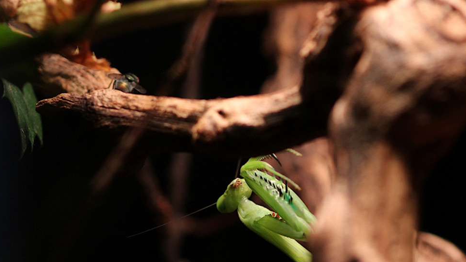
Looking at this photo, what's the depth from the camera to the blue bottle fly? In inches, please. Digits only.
5.0

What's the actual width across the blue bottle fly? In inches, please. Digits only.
0.2

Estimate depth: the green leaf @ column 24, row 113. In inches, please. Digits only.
4.9

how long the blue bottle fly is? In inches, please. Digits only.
0.4

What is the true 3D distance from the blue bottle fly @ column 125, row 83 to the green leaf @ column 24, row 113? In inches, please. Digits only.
1.0

